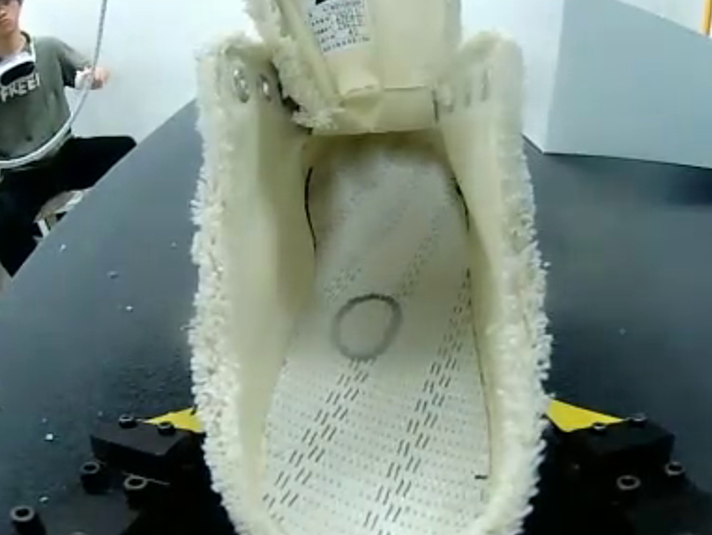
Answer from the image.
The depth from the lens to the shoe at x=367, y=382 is 0.11 m.
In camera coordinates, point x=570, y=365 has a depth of 0.13 m.
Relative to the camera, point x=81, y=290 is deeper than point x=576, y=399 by 0.06 m.
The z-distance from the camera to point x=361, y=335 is 0.13 m.
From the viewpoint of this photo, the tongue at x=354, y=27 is 0.14 m away.
